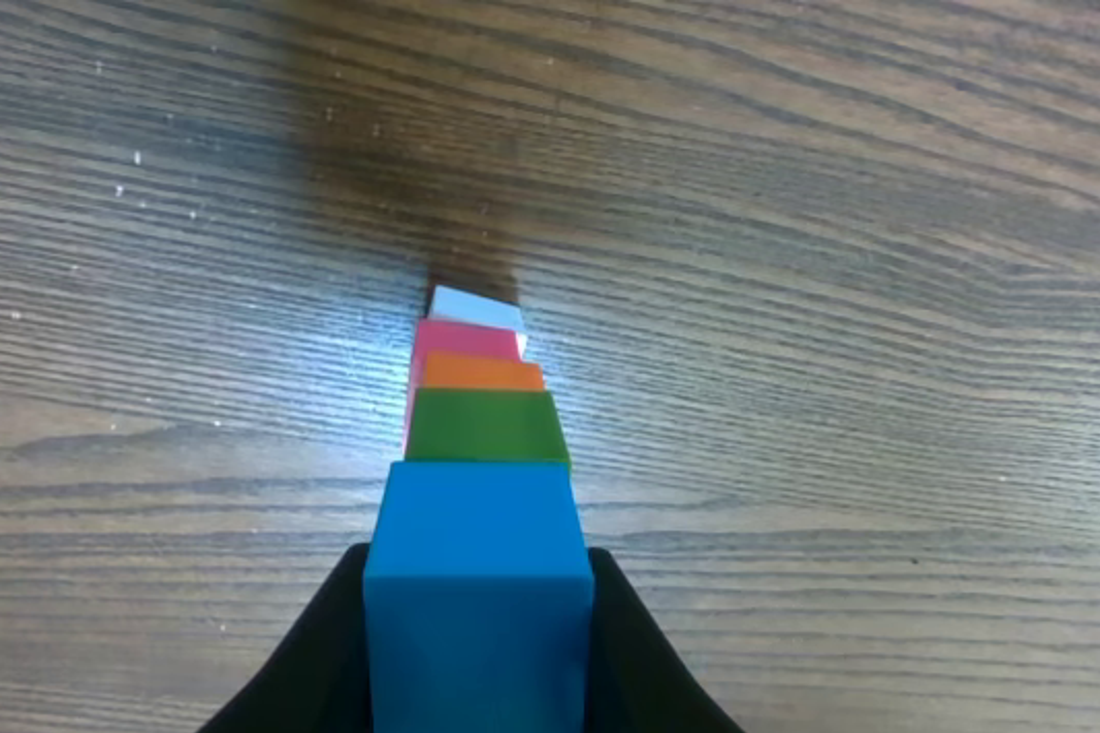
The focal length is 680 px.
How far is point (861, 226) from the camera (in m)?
0.194
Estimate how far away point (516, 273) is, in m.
0.197
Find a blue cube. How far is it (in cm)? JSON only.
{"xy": [479, 585], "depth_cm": 7.6}
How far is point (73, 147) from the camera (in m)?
0.182
